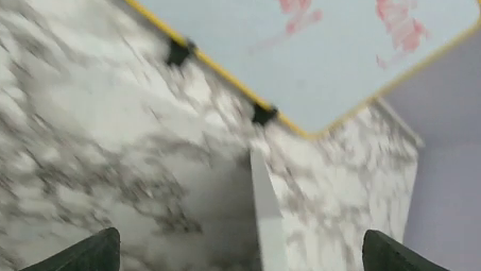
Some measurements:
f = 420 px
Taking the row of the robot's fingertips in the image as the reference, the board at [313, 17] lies above it.
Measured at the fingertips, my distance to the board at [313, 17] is 38.4 cm.
